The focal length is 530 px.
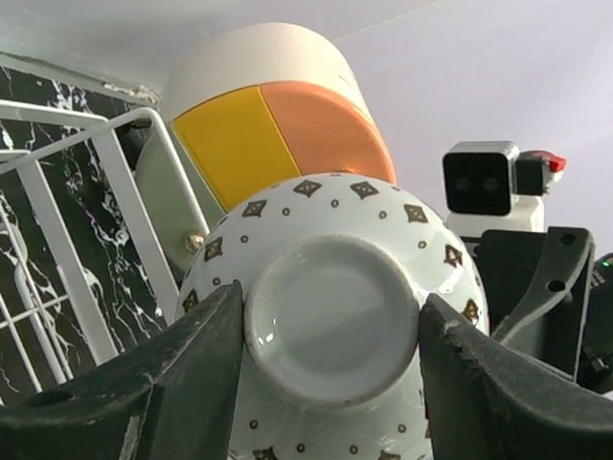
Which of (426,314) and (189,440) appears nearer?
(189,440)

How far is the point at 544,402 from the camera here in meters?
0.071

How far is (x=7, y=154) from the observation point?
30.3 cm

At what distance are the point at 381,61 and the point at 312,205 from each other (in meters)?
0.647

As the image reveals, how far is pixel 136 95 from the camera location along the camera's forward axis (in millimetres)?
685

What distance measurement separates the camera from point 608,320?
1.038ft

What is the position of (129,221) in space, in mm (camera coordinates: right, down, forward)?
(-104, -5, 319)

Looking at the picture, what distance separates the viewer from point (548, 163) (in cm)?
31.1

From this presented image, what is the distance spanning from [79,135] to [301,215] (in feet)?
0.672

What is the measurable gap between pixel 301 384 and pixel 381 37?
700mm

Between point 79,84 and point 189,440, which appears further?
point 79,84

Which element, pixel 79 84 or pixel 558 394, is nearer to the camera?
pixel 558 394

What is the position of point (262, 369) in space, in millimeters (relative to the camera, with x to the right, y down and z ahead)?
(-11, 37, 141)

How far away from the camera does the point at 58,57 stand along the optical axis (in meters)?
0.502

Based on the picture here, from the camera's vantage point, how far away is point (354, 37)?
76.3 cm

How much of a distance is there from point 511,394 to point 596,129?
0.744 metres

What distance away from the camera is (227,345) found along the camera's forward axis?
0.127 m

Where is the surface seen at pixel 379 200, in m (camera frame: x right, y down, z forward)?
(0.023, -0.009, 0.167)

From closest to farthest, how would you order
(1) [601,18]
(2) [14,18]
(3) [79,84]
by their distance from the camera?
(2) [14,18], (3) [79,84], (1) [601,18]

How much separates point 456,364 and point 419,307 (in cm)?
5.0

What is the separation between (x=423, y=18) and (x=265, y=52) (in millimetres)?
348

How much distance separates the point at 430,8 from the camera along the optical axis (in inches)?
29.13

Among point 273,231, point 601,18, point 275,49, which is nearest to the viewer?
point 273,231
